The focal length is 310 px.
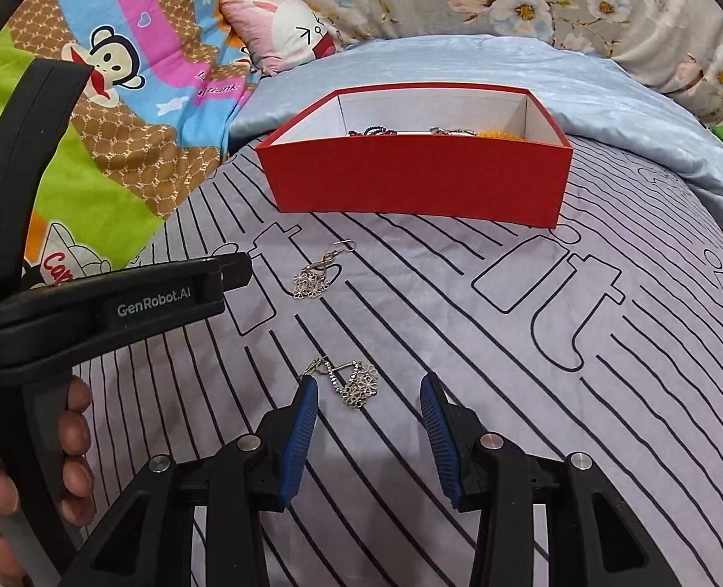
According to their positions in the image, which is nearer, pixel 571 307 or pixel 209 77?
pixel 571 307

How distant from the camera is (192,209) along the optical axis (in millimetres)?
309

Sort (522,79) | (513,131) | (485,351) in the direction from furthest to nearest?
(522,79) > (513,131) > (485,351)

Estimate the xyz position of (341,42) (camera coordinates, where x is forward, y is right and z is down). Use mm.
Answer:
(873, -80, -941)

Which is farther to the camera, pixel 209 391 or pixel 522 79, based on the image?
pixel 522 79

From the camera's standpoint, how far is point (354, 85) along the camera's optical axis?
16.54 inches

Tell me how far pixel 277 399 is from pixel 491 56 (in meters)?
0.89

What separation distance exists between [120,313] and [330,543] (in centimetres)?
12.0

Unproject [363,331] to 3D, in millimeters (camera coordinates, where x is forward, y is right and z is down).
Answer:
(169, 1, 21)

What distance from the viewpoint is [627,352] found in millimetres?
123

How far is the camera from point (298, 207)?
0.25 meters

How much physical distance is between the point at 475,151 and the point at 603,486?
0.18 m

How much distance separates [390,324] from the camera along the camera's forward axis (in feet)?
0.55

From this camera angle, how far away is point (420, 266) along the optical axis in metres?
0.19

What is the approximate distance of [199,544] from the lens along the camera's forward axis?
0.330 feet

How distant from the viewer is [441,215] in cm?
21.7

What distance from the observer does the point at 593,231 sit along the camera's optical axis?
182 millimetres

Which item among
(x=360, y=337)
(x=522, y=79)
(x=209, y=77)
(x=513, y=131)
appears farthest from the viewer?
(x=209, y=77)

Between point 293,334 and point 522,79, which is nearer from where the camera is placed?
point 293,334

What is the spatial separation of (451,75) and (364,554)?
1.959ft

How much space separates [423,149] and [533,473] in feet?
0.59

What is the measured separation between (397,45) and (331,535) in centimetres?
112.5

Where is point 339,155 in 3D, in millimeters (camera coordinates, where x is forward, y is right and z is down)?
(200, -16, -96)
